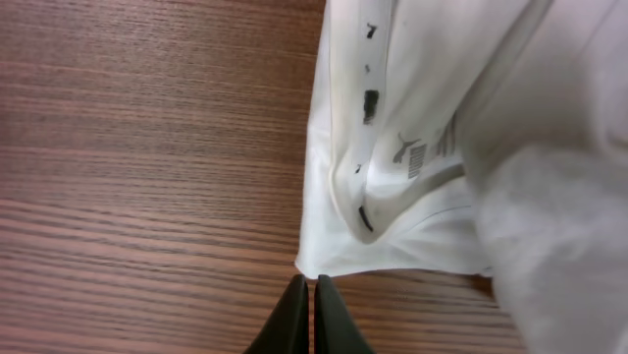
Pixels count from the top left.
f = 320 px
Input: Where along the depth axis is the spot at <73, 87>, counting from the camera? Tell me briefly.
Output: The camera is 0.132m from the spot at <73, 87>.
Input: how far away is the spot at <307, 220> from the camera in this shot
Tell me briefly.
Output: It's roughly 0.147m from the lens.
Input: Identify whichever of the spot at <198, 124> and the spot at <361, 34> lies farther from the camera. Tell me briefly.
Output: It would be the spot at <198, 124>.
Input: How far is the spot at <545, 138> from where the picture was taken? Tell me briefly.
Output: The camera is 0.127m from the spot at <545, 138>.
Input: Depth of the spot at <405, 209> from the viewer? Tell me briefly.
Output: 0.153m from the camera.
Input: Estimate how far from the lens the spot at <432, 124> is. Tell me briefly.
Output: It's 0.132m away.
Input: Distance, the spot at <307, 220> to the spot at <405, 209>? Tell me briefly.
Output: My estimate is 0.047m.
